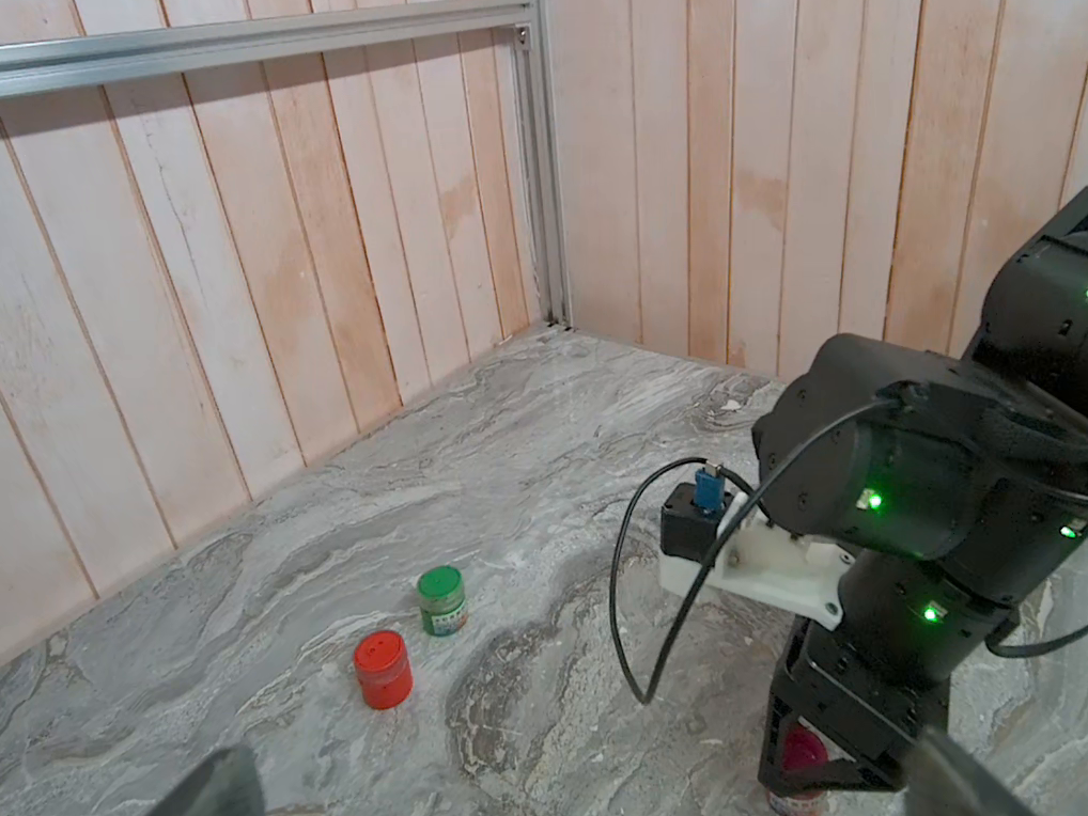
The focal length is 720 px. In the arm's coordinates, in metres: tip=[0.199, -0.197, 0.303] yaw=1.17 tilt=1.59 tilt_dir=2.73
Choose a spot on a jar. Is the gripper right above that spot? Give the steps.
Jar: pixel (798, 756)
Spot straight below the gripper: below the image
Gap right in the image ≈ 0.082 m
Gap up in the image ≈ 0.175 m
Image right, in the arm's axes = (cos(yaw), sin(yaw)) = (cos(1.17), sin(1.17)) = (0.390, 0.921)
Image up, in the arm's axes = (-sin(yaw), cos(yaw)) = (-0.921, 0.390)
Move = gap right * image right + gap up * image up = 0.082 * (0.390, 0.921) + 0.175 * (-0.921, 0.390) = (-0.129, 0.144) m
Goal = tip + move = (0.199, -0.197) + (-0.129, 0.144) = (0.070, -0.053) m
Distance to move = sqrt((-0.129)^2 + 0.144^2) = 0.193 m
Lined up (within 0.02 m)? 0.193 >= 0.02, so no
